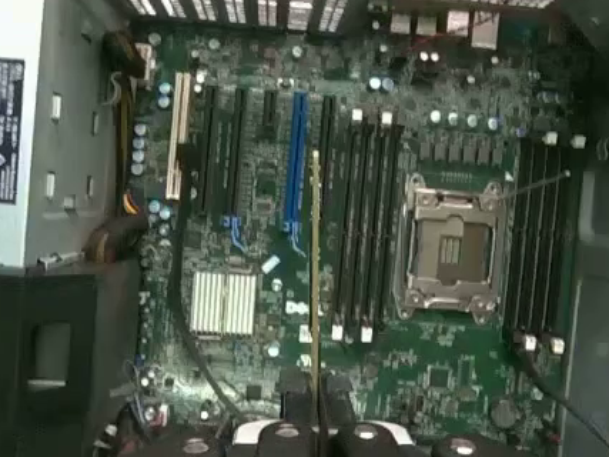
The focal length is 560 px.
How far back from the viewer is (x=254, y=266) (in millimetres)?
402

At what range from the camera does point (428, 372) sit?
0.413 metres

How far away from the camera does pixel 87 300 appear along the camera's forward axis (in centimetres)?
27.3

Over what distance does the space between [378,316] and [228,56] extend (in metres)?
0.214

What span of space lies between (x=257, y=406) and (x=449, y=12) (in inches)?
12.32

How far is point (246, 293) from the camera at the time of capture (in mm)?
400

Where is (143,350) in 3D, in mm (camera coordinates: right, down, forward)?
(-115, 87, 399)

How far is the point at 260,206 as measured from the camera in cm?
40.0

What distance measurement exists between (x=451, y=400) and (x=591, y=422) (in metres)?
0.091

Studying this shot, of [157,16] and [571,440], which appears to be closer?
[157,16]

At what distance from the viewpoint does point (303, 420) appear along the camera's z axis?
0.119 m

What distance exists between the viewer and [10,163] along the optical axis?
247 millimetres

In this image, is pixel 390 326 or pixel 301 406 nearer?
pixel 301 406

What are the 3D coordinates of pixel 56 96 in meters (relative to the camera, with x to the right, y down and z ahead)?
(-0.122, -0.065, 0.270)

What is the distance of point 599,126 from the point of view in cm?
39.7

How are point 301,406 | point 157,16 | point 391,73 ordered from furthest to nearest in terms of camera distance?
point 391,73 → point 157,16 → point 301,406

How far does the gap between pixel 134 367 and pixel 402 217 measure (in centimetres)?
21.6

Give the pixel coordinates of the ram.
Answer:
(314, 250)
